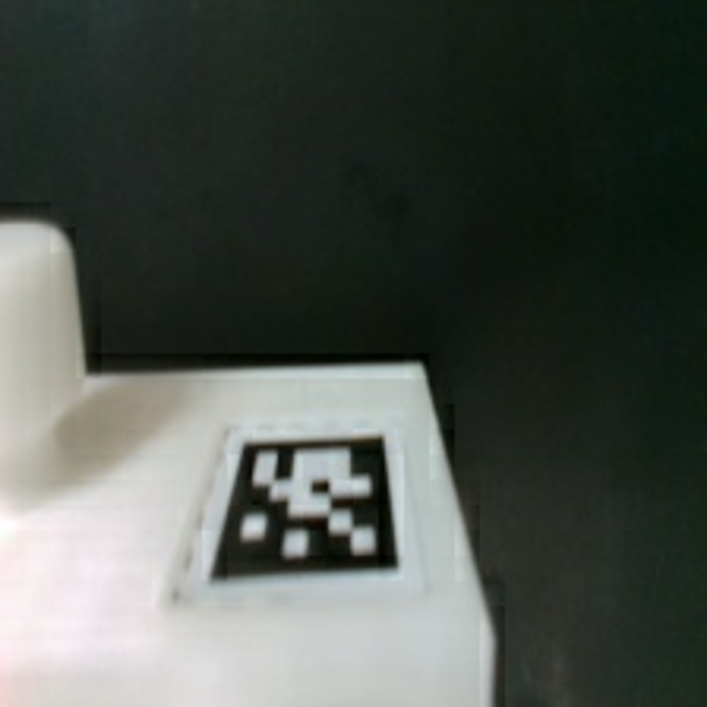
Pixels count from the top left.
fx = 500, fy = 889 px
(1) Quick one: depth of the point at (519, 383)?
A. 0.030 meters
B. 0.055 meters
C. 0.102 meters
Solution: C.
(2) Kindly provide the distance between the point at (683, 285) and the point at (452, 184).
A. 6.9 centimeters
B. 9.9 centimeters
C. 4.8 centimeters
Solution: C.
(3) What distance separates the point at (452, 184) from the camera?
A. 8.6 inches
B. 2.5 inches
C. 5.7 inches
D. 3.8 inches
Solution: D.
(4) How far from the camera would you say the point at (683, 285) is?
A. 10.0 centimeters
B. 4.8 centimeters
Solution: A.
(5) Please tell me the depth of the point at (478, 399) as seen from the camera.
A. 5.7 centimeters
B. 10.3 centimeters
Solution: B.
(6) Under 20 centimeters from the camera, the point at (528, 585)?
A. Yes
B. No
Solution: A.
